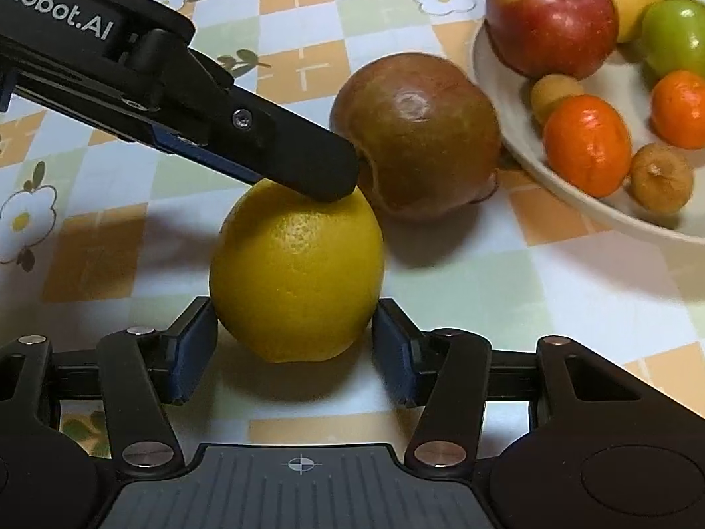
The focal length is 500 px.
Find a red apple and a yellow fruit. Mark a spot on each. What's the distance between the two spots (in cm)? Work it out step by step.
Red apple: at (552, 16), depth ≈ 18.2 cm
Yellow fruit: at (297, 269), depth ≈ 12.0 cm
Gap across the image ≈ 14.4 cm
Depth gap = 18.2 - 12.0 = 6.2 cm
Total distance = √(gap across the image² + depth gap²) = √(14.4² + 6.2²) = 15.7 cm
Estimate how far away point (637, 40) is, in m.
0.215
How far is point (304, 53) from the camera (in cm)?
29.2
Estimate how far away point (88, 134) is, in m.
0.295
